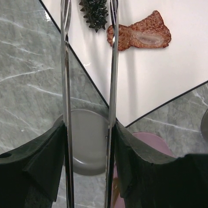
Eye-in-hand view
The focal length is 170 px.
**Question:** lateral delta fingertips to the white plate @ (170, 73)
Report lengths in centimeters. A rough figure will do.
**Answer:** 11 centimeters right

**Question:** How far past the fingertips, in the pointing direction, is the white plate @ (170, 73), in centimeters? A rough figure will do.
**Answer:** 10 centimeters

